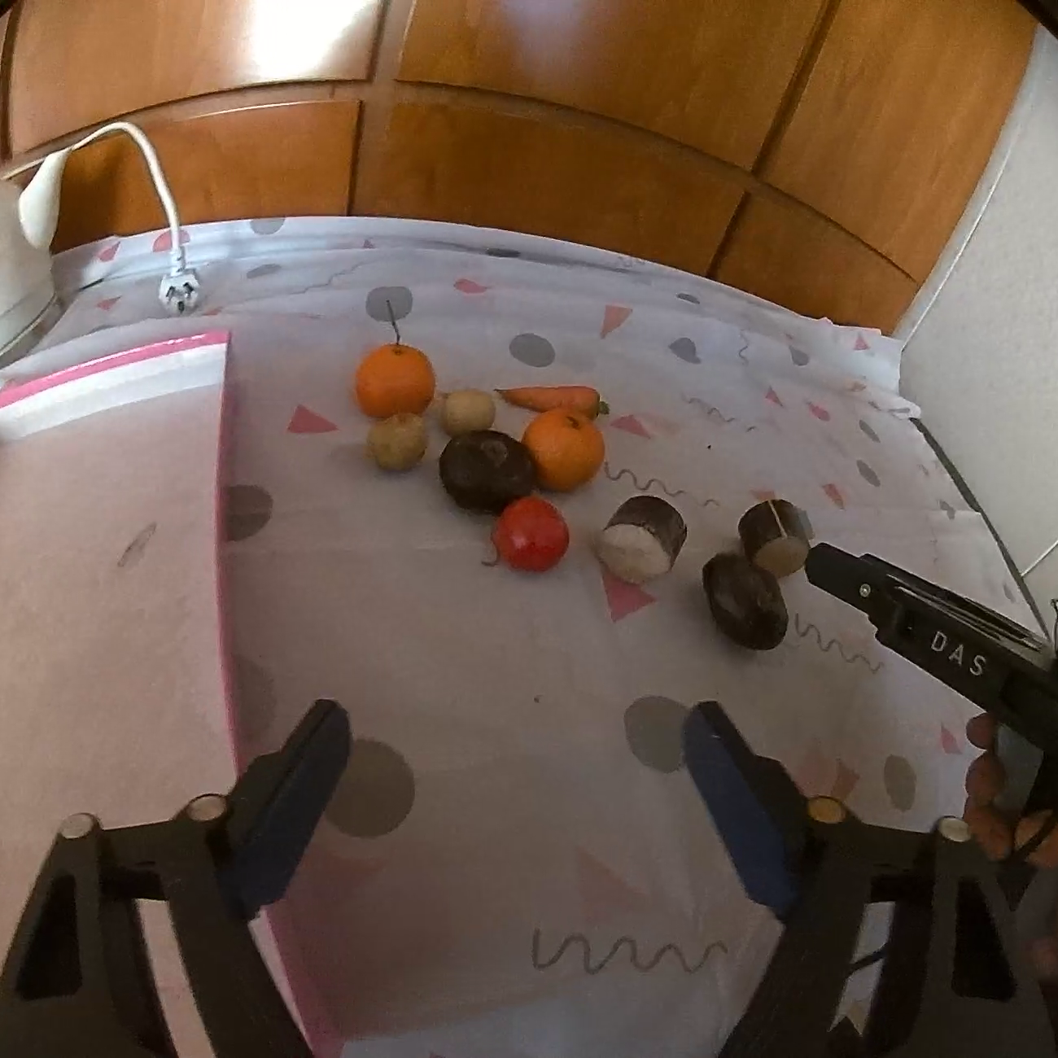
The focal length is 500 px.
Hey, the place where the dark round fruit at [487, 468] is: how would the tomato at [531, 538] have to move to get there, in the camera's left/right, up/down and forward/back? (in inches)
left: 0.7, up: 1.2, forward: 0.7
Is the tomato at [531, 538] too wide to fit in the gripper, which opens to 2 in?
No
